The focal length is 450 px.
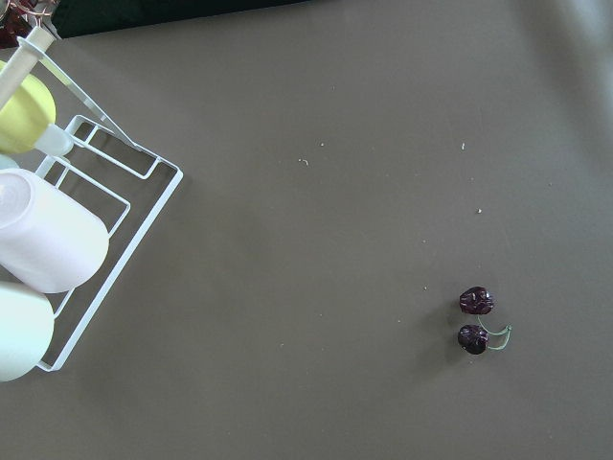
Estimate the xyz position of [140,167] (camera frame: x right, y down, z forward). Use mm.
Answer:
(-174, -68, 465)

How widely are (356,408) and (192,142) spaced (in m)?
0.313

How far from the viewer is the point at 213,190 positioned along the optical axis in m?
0.459

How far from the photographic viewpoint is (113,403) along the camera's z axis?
1.352 feet

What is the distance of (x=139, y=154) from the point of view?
1.534ft

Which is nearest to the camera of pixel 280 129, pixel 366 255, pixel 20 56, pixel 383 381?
pixel 20 56

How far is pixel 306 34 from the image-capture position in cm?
49.9

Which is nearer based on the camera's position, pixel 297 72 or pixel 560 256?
pixel 560 256

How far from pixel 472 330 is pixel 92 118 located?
0.440 metres

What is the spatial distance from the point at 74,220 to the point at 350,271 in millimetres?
244

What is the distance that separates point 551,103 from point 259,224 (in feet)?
1.101

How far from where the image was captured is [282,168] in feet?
1.519

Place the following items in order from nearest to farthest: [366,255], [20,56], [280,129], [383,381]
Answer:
1. [20,56]
2. [383,381]
3. [366,255]
4. [280,129]

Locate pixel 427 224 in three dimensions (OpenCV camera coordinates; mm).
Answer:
(121, -8, 446)

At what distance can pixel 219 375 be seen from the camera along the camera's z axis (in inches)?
16.40

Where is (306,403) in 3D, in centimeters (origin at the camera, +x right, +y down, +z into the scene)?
(-0.1, 15.7, 40.9)

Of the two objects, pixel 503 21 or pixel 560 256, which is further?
pixel 503 21

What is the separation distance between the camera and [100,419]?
0.409 metres

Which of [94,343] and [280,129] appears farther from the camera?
[280,129]

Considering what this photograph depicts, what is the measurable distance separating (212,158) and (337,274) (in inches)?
7.01

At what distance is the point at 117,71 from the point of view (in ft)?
1.616

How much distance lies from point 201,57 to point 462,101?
0.289m

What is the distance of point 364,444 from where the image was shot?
1.314ft
